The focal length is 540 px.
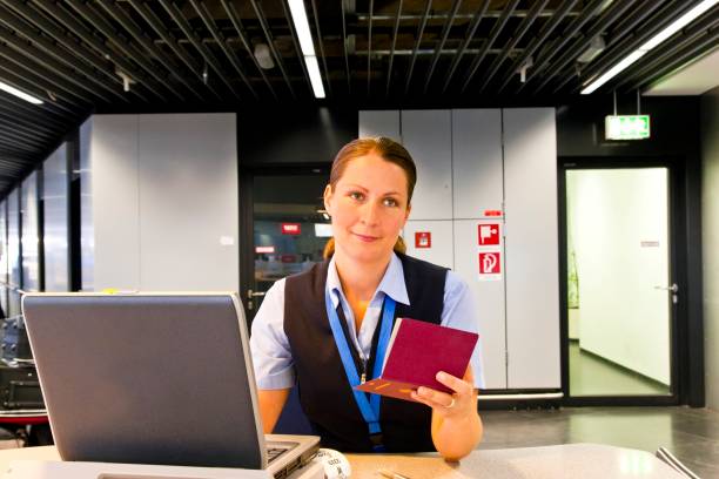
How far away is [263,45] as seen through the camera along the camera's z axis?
4785mm

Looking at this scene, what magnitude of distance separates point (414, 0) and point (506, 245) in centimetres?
276

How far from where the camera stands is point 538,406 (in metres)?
5.90

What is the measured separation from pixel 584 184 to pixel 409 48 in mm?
2683

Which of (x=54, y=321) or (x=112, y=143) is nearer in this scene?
(x=54, y=321)

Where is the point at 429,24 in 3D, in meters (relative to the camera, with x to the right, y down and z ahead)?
(0.60, -1.84, 4.63)

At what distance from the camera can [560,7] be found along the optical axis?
12.7 feet

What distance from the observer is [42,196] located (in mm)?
10148

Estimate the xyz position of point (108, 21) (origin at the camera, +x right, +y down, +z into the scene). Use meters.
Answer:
(-1.96, -1.70, 4.23)

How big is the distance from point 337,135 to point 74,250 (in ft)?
13.9

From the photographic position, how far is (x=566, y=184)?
6.12m

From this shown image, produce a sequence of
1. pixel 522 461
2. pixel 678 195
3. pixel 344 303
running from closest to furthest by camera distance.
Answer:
pixel 522 461, pixel 344 303, pixel 678 195

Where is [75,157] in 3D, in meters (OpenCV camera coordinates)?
(-3.77, -1.08, 7.21)

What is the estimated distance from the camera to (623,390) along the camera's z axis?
608cm

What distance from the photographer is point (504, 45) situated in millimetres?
4750

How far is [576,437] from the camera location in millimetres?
4922

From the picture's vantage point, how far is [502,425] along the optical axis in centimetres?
532

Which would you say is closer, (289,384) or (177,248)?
(289,384)

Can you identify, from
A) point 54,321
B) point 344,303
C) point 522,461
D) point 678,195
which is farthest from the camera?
point 678,195

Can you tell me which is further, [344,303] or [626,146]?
[626,146]

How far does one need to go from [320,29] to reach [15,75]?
3139 millimetres

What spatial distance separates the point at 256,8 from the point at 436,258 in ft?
10.6

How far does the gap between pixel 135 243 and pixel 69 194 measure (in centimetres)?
234
